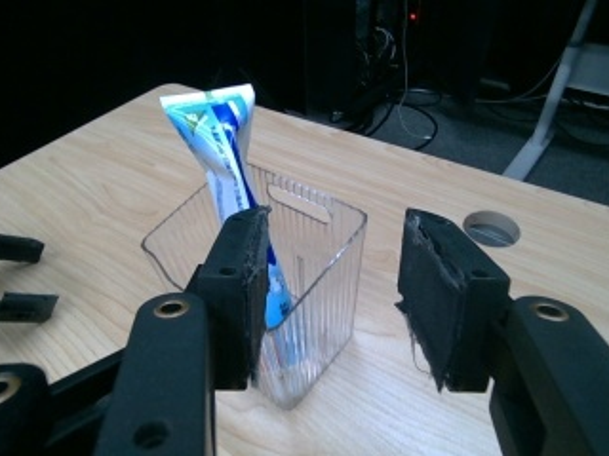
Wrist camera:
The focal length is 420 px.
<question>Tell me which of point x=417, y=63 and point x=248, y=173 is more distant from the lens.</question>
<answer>point x=417, y=63</answer>
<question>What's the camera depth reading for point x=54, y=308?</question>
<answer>Point x=54, y=308 sits about 34.4 cm away.</answer>
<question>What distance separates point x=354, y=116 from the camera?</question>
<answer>I'd say 171.0 cm.</answer>
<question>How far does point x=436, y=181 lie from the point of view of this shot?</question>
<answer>43.8 cm.</answer>
